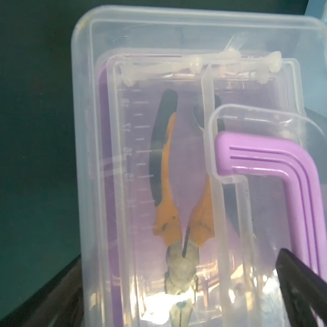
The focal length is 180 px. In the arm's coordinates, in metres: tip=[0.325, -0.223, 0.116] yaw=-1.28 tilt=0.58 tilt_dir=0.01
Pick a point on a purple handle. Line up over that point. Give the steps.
Purple handle: pixel (295, 181)
Where the gripper would land: (169, 218)
Gap right in the picture ≈ 0.044 m
Gap up in the picture ≈ 0.040 m
Picture right, in the arm's axes = (cos(yaw), sin(yaw)) = (cos(-1.28), sin(-1.28)) = (0.287, -0.958)
Picture up, in the arm's axes = (-sin(yaw), cos(yaw)) = (0.958, 0.287)
Move = gap right × picture right + gap up × picture up = 0.044 × (0.287, -0.958) + 0.040 × (0.958, 0.287) = (0.051, -0.031) m
Target = tip + move = (0.325, -0.223) + (0.051, -0.031) = (0.376, -0.254) m
Length of the move = √(0.051² + (-0.031)²) = 0.060 m
Lined up already (within 0.02 m)? 0.060 ≥ 0.02, so no
